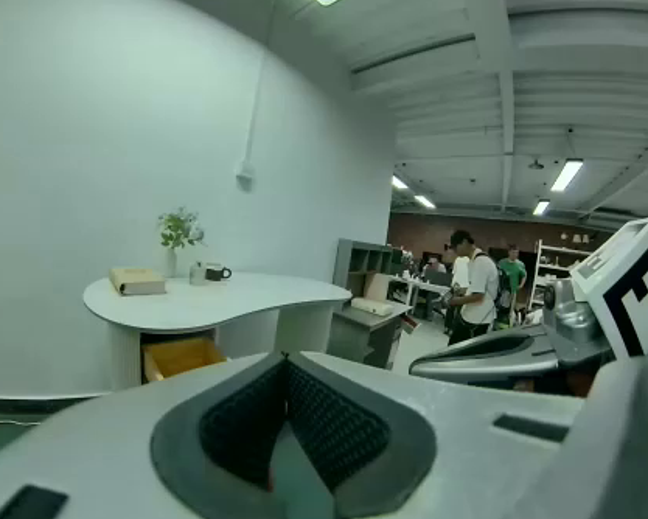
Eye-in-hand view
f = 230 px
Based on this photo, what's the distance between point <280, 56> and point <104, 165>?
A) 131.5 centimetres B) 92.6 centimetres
A)
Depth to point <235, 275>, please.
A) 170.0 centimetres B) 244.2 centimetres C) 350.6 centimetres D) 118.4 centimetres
D)
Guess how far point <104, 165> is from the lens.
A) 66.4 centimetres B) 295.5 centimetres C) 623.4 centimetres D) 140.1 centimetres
A)
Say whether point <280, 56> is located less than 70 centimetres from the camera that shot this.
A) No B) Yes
A)
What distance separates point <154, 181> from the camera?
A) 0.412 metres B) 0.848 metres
B)
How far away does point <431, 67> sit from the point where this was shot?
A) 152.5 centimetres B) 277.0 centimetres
A)
